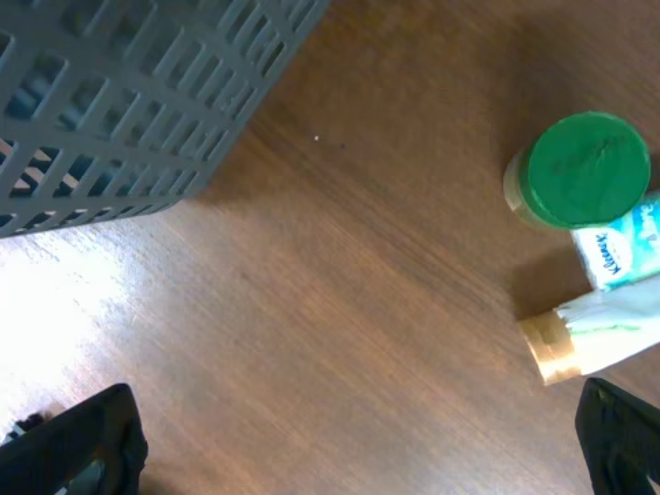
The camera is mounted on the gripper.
Suppose a toy car drives from the teal pouch at pixel column 652, row 241 straight to the photo's right side. Does it have to cross the middle of the photo? no
In a left-right mirrored copy of this photo, which side shows the green-lidded jar at pixel column 578, row 178, left or right? left
